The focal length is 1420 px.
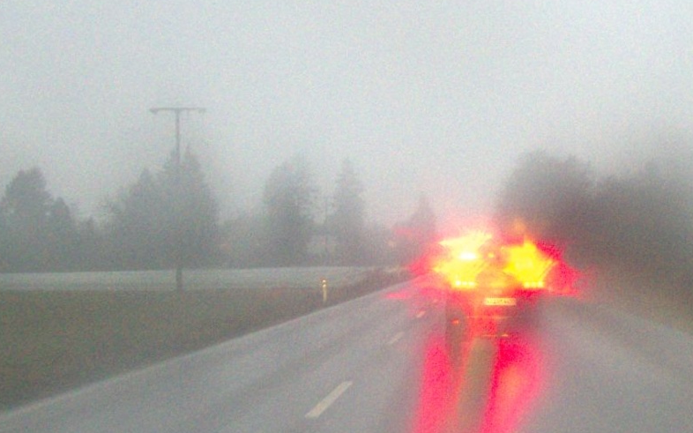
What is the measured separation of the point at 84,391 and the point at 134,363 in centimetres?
646

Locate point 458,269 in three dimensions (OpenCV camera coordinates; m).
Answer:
(1.73, 0.79, 22.11)

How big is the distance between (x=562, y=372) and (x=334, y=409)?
7639 millimetres

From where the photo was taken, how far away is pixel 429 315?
871 inches

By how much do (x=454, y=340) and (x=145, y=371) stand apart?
15.5 ft

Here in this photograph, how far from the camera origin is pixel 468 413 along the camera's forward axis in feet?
72.1

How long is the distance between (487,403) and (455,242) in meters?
2.44

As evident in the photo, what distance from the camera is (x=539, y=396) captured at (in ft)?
71.9

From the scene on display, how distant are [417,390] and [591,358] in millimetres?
2743

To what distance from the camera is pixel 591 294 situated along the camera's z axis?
21.9m

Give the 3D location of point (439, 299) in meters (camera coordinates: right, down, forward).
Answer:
(1.44, 1.23, 22.05)

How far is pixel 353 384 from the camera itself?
17.5m

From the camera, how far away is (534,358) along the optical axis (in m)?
21.9

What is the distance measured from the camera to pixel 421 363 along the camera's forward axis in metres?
22.0

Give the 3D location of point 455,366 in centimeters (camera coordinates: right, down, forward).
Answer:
(169, 222, 2215)

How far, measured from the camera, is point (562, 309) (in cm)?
2203

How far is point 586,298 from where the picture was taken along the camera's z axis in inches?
864
